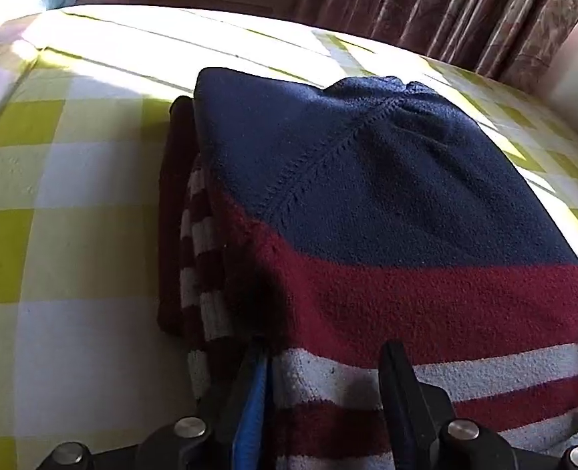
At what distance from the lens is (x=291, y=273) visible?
0.445ft

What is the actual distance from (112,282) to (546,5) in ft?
2.503

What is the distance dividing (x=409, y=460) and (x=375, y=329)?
6.3 cm

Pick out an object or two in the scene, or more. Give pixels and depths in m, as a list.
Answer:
- folded knit sweater (383,244): 0.160 m

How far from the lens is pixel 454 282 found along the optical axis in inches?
6.07

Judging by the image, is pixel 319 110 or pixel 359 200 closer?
pixel 359 200

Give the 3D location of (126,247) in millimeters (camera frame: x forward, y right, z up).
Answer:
(169, -71, -5)

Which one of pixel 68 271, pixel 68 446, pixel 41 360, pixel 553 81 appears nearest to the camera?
pixel 68 446

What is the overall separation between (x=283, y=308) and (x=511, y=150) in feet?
1.172

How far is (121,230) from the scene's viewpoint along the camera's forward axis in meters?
0.175

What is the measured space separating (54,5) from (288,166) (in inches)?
41.53

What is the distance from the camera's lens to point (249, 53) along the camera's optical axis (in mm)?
362

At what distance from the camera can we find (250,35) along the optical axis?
1.324ft

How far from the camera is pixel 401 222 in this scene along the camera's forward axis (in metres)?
0.172

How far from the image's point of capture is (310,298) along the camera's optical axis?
0.440 feet

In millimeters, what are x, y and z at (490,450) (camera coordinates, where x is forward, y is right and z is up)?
(64, 38, -42)

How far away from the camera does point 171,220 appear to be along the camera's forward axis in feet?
0.579

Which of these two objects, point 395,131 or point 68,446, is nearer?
point 68,446
